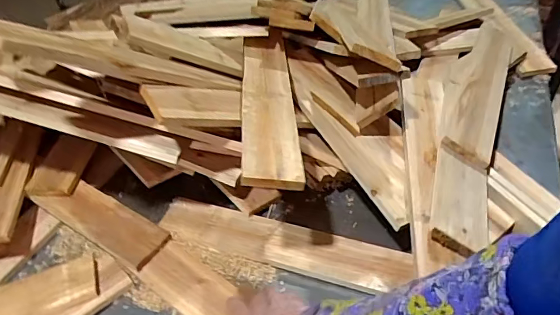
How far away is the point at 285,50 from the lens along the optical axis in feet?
2.809

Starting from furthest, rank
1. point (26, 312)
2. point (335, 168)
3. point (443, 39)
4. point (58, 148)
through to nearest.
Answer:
1. point (443, 39)
2. point (58, 148)
3. point (335, 168)
4. point (26, 312)

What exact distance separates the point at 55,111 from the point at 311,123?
16.63 inches

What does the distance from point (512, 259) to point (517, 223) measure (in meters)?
0.368

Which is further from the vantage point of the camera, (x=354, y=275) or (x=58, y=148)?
(x=58, y=148)

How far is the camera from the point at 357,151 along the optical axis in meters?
0.725

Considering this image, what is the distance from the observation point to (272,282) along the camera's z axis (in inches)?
26.87

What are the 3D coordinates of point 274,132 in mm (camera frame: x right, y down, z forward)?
(-8, -35, 622)

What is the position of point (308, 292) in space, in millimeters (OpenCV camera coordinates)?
(45, 211, 676)

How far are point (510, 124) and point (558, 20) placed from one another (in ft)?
1.171

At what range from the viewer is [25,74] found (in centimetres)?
65.8

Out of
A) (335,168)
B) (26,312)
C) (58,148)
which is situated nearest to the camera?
(26,312)

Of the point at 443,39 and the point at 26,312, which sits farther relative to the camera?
the point at 443,39

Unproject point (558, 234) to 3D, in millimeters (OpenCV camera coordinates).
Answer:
(183, 51, 288)

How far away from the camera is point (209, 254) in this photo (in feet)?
2.370

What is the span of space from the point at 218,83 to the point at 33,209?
41.4 cm

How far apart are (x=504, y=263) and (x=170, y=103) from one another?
46.8 cm

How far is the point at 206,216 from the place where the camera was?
2.535 ft

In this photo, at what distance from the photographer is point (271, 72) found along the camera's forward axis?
2.537ft

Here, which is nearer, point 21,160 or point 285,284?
point 285,284

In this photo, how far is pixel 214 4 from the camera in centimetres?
142.2

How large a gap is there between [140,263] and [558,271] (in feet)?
1.904

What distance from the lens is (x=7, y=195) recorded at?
739mm
